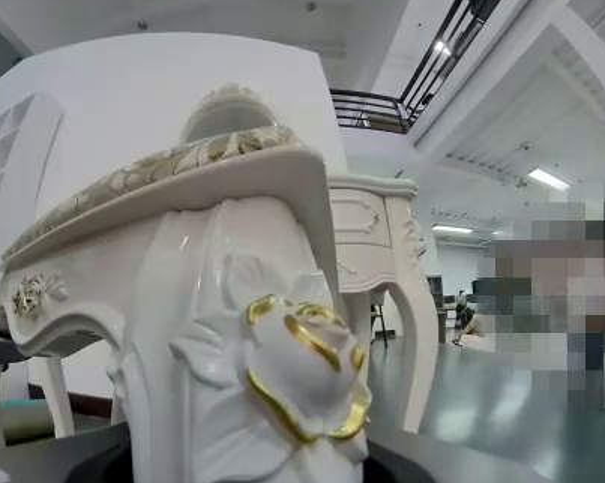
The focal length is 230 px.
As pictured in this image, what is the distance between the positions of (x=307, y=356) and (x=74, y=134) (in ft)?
4.49

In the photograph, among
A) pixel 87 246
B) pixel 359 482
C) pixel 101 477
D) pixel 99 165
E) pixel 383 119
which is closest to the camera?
pixel 101 477

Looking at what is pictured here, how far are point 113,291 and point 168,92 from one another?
109.8 cm

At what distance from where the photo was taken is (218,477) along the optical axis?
0.03 metres

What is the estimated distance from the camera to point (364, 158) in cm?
345.0

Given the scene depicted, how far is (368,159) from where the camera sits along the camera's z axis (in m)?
3.50

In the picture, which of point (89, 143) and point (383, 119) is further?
point (383, 119)

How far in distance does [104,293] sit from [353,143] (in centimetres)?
328.0

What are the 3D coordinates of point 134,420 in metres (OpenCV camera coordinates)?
(-0.048, 0.051, 0.041)

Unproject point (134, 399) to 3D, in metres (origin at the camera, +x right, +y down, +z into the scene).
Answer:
(-0.049, 0.046, 0.044)

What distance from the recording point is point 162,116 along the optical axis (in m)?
0.77

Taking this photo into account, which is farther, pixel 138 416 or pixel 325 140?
pixel 325 140

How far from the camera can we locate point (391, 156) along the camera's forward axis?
3.45 meters

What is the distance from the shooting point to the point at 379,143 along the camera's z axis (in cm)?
307.2

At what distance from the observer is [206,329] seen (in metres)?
0.06

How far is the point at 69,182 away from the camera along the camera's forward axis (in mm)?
669

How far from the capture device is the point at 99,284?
72 millimetres

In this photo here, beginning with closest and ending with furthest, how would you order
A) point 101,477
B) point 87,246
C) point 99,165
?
point 101,477 → point 87,246 → point 99,165

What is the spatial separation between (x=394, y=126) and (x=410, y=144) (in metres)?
0.58

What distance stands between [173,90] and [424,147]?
3.34 meters

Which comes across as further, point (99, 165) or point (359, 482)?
point (99, 165)

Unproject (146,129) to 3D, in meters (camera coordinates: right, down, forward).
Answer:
(-0.573, -0.473, 0.745)

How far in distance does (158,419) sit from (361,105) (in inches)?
121.04
